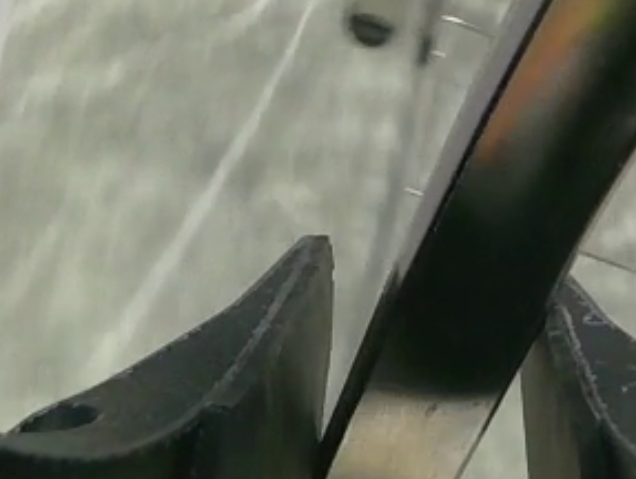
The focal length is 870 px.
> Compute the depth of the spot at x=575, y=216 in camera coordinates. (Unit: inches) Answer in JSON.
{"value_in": 3.4}
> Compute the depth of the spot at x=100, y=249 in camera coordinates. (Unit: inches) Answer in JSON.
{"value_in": 13.9}
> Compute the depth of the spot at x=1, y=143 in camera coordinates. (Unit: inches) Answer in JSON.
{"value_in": 14.1}
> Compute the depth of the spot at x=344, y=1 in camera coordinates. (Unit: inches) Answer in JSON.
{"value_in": 16.0}
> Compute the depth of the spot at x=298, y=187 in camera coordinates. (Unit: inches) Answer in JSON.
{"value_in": 14.8}
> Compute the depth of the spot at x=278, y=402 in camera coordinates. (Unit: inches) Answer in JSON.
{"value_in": 4.0}
